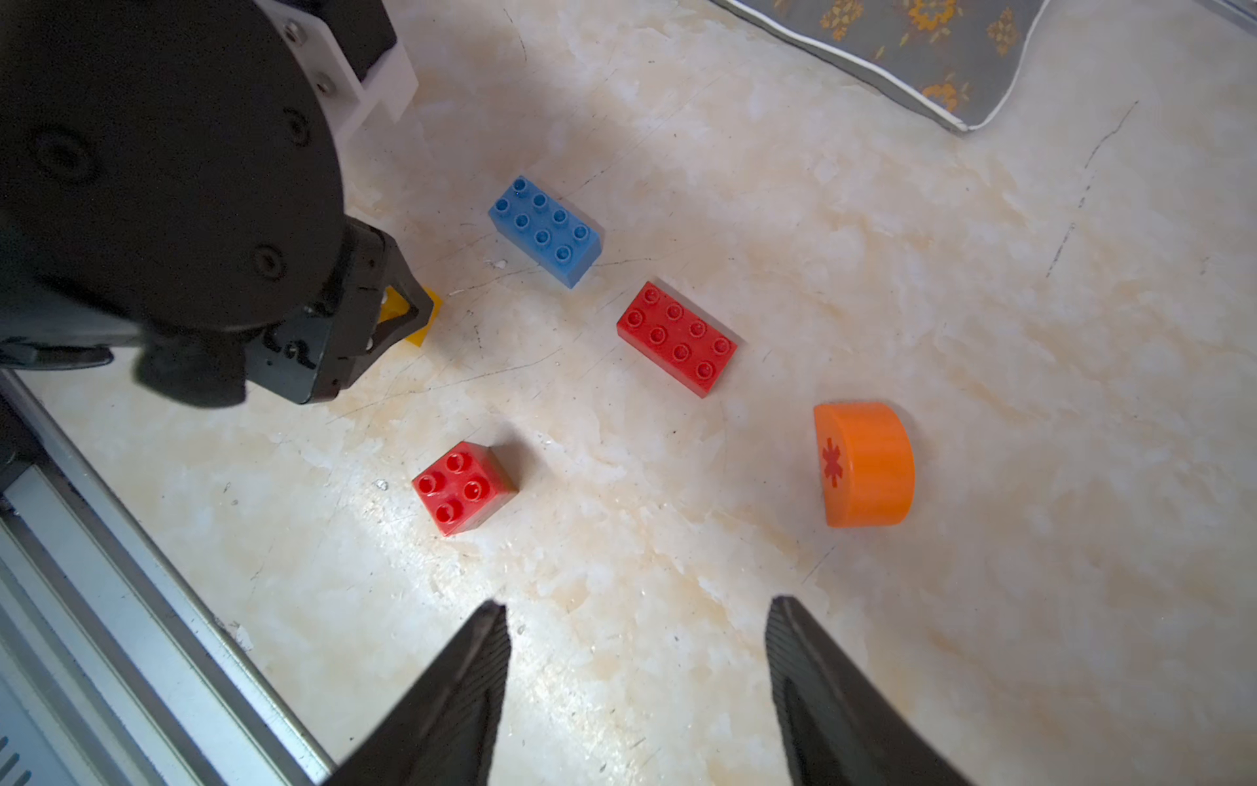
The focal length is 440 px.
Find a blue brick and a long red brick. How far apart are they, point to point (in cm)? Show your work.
Blue brick: at (544, 232), depth ~ 26.4 cm
Long red brick: at (676, 338), depth ~ 25.5 cm
Gap in the image plane ~ 9.9 cm
Depth gap = 26.4 - 25.5 = 0.9 cm
Distance = sqrt(gap in the image plane**2 + depth gap**2) = sqrt(9.9**2 + 0.9**2) = 9.9 cm
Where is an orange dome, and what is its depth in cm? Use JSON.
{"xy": [867, 465], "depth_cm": 22.1}
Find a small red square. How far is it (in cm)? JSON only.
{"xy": [463, 486], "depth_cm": 21.6}
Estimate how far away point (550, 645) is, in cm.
23.9
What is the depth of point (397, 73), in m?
0.184
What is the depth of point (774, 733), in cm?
23.0
